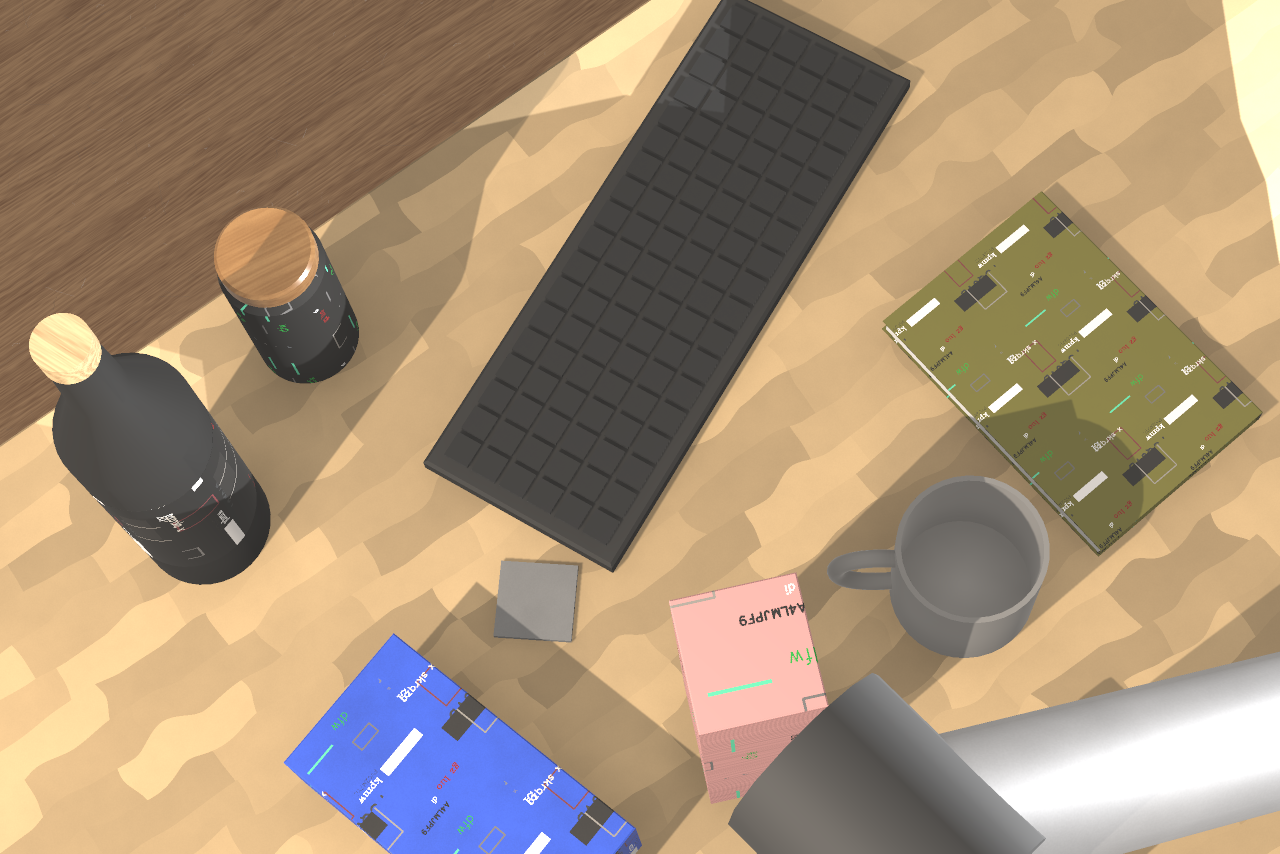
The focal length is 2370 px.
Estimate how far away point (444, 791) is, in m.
1.28
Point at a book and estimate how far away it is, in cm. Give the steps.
Pixel: (1071, 372)
Edge pixels: (963, 255), (1181, 485)
Apparent span = √((1181 - 963)² + (485 - 255)²) = 317 px
Real span ≈ 18.8 cm
Distance = focal length × real span / apparent span = 2370 × 18.8 / 317 = 140.6 cm
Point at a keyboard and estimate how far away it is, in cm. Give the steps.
Pixel: (667, 280)
Edge pixels: (517, 518), (814, 33)
Apparent span = √((814 - 517)² + (518 - 33)²) = 569 px
Real span ≈ 35.7 cm
Distance = focal length × real span / apparent span = 2370 × 35.7 / 569 = 148.7 cm
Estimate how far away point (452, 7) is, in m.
2.30
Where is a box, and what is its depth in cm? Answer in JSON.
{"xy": [446, 771], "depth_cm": 128.4}
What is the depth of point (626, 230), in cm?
142.9
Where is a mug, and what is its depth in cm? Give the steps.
Pixel: (959, 566)
Edge pixels: (903, 627), (1005, 483)
Apparent span = √((1005 - 903)² + (627 - 483)²) = 176 px
Real span ≈ 10.3 cm
Distance = focal length × real span / apparent span = 2370 × 10.3 / 176 = 138.7 cm
